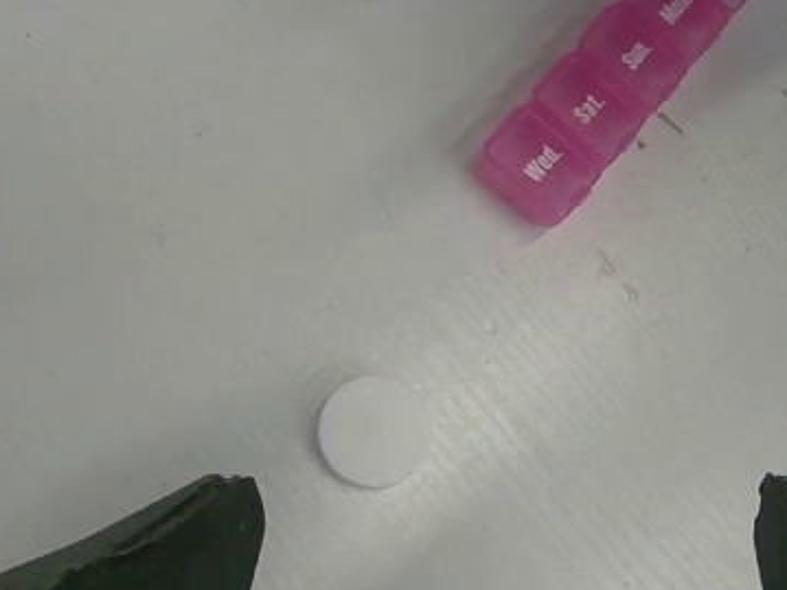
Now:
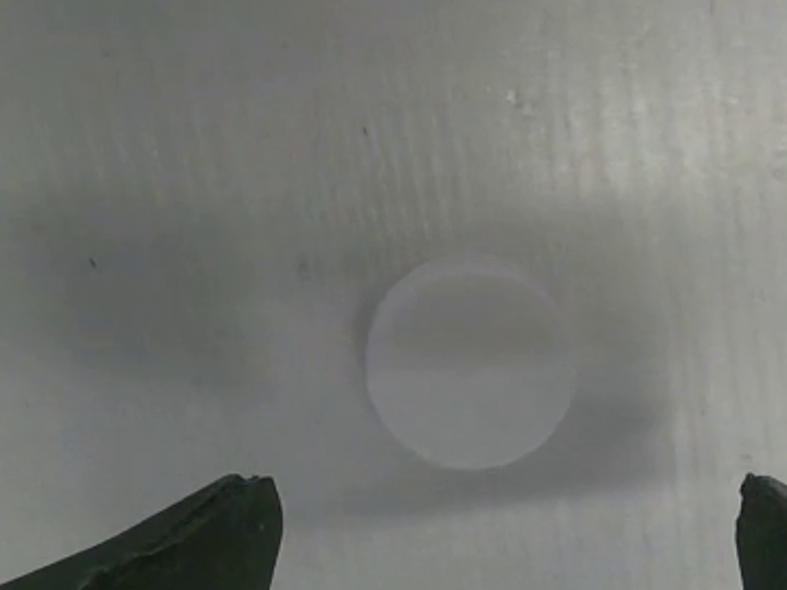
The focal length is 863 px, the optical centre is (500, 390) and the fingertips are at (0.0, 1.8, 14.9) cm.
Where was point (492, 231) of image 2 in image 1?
[350, 365]
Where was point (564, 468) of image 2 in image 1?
[448, 460]
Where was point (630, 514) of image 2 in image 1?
[497, 468]
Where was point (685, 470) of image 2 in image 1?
[511, 430]
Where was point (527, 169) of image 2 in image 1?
[349, 329]
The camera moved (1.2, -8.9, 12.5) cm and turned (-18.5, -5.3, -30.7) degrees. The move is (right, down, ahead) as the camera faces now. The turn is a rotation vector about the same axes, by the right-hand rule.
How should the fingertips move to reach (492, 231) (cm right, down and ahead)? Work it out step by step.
Same point in image 1: (350, 365)
Lens distortion: small
Without the rotation = (350, 365) rotated by (18.5, 5.3, 30.7) degrees = (532, 30)
Disparity in y = 30 − 231 = -201 px
Pixels from centre = 30 − 390 = -360 px
Depth = (focal length × move down − pixels from centre × move ahead) / disparity = (863 × (-8.9) − (-360) × 12.5) / (-201) = (-7680.7 − (-4500)) / (-201) = -3180.7 / (-201) = 15.8 cm
Right of the camera = (x − centre x) × depth / focal length = (492 − 500) × 15.8 / 863 = -0.1 cm
Down from the camera = (y − centre y) × depth / focal length = (231 − 390) × 15.8 / 863 = -2.9 cm
Offset = (right, down, depth) − fingertips = (-0.1, -2.9, 15.8) − (0.0, 1.8, 14.9) = (-0.1, -4.7, 0.9) cm
Between the fingers? no
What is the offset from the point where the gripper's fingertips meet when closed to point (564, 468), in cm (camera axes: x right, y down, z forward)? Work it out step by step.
Same point in image 1: (448, 460)
Lens distortion: small
Without the rotation = (448, 460) rotated by (18.5, 5.3, 30.7) degrees = (570, 174)
Disparity in y = 174 − 468 = -294 px
Pixels from centre = 174 − 390 = -216 px
Depth = (focal length × move down − pixels from centre × move ahead) / disparity = (863 × (-8.9) − (-216) × 12.5) / (-294) = (-7680.7 − (-2700)) / (-294) = -4980.7 / (-294) = 16.9 cm
Right of the camera = (x − centre x) × depth / focal length = (564 − 500) × 16.9 / 863 = 1.3 cm
Down from the camera = (y − centre y) × depth / focal length = (468 − 390) × 16.9 / 863 = 1.5 cm
Offset = (right, down, depth) − fingertips = (1.3, 1.5, 16.9) − (0.0, 1.8, 14.9) = (1.3, -0.3, 2.0) cm
Between the fingers? maybe
